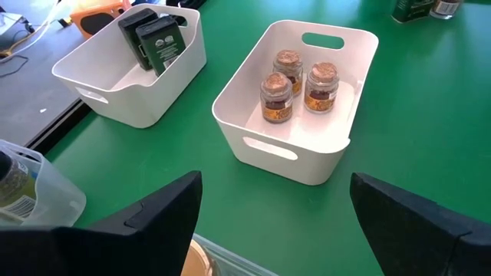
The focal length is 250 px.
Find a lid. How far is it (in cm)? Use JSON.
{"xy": [323, 73], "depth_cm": 29.7}
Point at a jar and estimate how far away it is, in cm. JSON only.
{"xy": [277, 95], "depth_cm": 29.7}
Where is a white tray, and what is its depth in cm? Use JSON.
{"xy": [295, 148], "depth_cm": 22.3}
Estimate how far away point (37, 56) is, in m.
2.391
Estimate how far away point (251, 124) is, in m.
0.341
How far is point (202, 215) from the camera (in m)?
0.277
